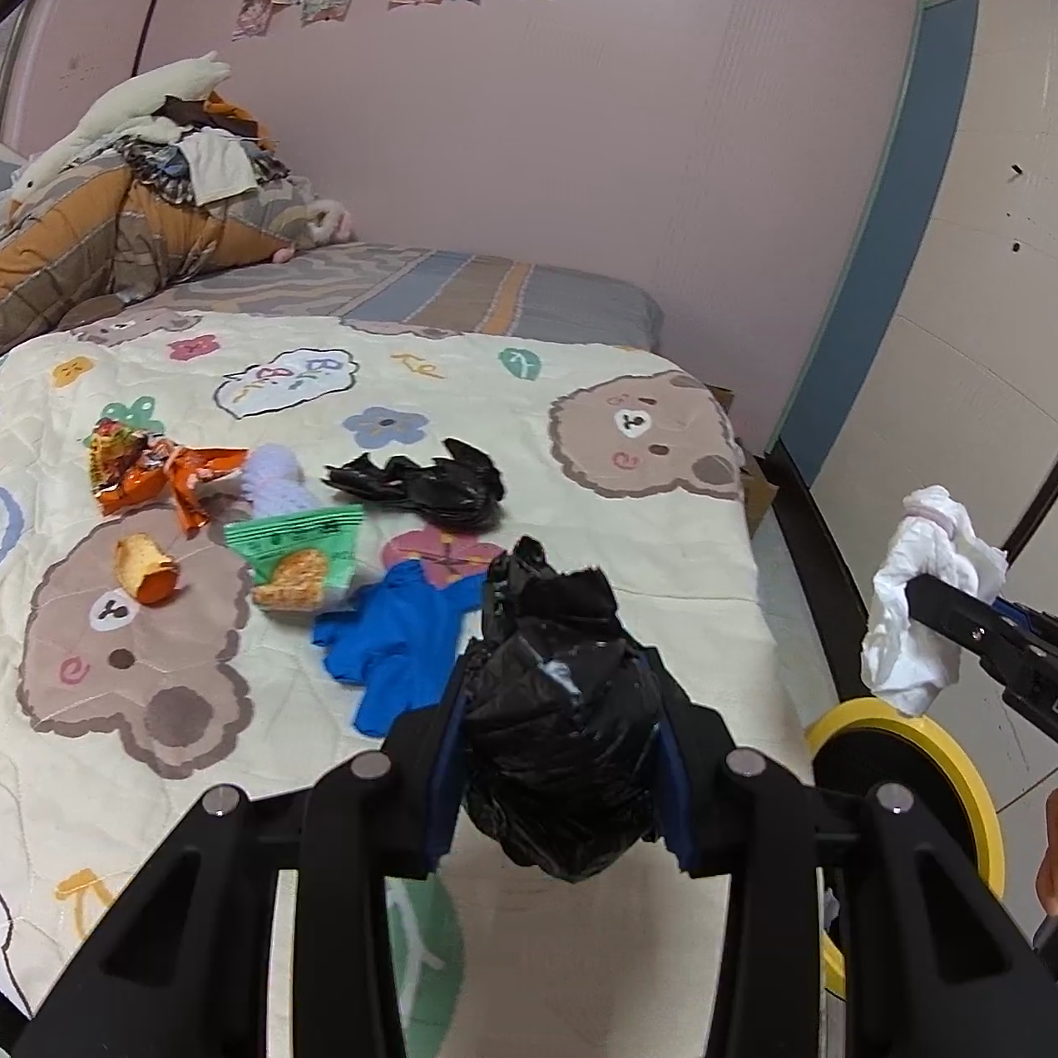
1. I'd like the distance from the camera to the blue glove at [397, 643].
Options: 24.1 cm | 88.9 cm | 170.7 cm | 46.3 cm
24.1 cm
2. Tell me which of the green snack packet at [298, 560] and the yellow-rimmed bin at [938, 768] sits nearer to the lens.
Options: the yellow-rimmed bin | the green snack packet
the green snack packet
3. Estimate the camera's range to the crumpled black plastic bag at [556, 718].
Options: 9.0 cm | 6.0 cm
9.0 cm
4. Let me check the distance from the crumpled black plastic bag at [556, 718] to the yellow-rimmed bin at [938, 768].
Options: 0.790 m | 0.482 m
0.482 m
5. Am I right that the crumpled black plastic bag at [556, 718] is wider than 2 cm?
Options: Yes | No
Yes
